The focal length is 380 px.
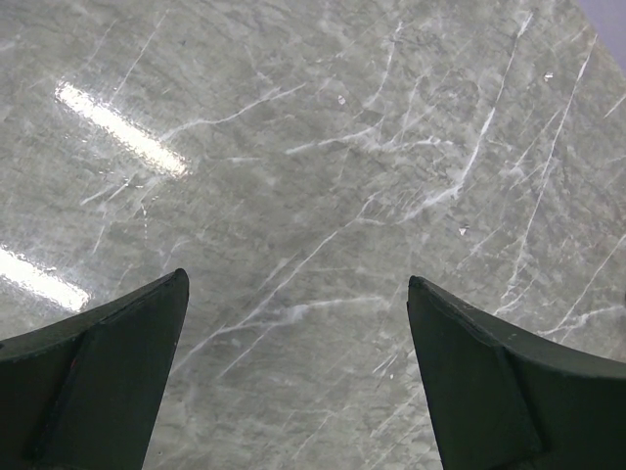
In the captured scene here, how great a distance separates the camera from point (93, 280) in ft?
0.854

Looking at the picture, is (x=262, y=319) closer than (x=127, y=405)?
No

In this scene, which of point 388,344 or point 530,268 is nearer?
point 388,344

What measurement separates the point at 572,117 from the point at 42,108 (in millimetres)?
507

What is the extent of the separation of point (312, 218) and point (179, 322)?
0.191 meters

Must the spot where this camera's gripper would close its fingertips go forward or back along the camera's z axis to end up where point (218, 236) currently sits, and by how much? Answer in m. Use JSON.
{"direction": "forward", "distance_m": 0.141}

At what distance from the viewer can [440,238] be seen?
0.372 meters

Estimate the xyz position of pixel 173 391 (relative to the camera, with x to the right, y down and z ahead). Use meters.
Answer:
(-0.104, 0.116, 0.287)

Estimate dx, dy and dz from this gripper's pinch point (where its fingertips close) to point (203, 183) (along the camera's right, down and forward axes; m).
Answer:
(-0.074, -0.057, 0.133)

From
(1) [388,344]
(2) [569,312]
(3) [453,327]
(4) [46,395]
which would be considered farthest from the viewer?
(2) [569,312]

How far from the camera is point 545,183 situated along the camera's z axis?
0.422m

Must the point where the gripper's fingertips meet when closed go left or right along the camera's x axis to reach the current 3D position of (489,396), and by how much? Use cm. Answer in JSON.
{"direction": "right", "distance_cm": 4.4}

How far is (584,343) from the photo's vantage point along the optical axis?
47.7cm

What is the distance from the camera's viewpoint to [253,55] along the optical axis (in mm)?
288

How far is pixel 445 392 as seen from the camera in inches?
4.24

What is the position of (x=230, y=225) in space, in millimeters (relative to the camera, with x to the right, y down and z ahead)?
(-62, -9, 293)

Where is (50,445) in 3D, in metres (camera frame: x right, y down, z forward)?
(-0.051, 0.040, 0.074)

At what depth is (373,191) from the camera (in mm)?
338

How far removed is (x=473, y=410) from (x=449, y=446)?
0.91 inches

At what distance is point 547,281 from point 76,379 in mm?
482

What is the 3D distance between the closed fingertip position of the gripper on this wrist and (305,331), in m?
0.186

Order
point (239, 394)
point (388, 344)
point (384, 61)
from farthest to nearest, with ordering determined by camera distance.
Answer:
1. point (388, 344)
2. point (384, 61)
3. point (239, 394)

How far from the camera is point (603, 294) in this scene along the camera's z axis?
1.582ft

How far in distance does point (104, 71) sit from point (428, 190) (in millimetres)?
279

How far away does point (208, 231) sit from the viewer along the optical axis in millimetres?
287

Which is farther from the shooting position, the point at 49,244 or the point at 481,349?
the point at 49,244

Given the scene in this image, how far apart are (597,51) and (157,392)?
55.7cm
